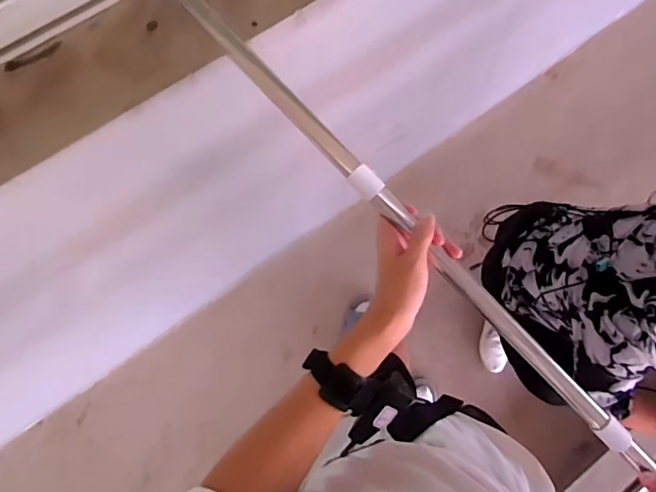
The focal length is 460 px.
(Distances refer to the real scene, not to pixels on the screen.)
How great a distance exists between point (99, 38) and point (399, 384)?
669mm

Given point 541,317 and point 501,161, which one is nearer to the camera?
point 541,317

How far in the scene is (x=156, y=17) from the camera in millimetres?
722

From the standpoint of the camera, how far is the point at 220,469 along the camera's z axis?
427mm

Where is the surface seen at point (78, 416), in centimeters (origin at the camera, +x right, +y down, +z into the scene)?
(-81.5, 55.3, 162.3)

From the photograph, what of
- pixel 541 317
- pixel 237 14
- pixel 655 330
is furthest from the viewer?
pixel 541 317

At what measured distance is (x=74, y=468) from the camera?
164.6cm

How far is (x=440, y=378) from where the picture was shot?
149.6 cm

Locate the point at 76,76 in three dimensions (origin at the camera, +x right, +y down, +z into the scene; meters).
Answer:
(-0.381, -0.261, 0.704)

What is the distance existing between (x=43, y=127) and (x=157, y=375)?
1.036 meters

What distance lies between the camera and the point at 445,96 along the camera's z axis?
52.55 inches

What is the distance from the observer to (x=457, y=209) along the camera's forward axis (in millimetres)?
1583

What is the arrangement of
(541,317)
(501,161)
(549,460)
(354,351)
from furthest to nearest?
(501,161)
(549,460)
(541,317)
(354,351)

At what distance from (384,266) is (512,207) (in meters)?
0.828

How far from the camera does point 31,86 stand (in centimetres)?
71.1

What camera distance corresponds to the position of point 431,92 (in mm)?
1306

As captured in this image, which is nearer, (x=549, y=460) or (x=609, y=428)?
(x=609, y=428)

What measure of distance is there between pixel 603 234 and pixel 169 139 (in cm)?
91.8

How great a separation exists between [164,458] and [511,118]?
1.595 meters

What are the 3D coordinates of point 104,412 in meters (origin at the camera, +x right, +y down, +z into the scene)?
(-0.702, 0.520, 1.555)

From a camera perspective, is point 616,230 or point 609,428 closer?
point 609,428

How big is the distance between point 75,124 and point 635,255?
104.5 centimetres

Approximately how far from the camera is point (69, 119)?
693 millimetres
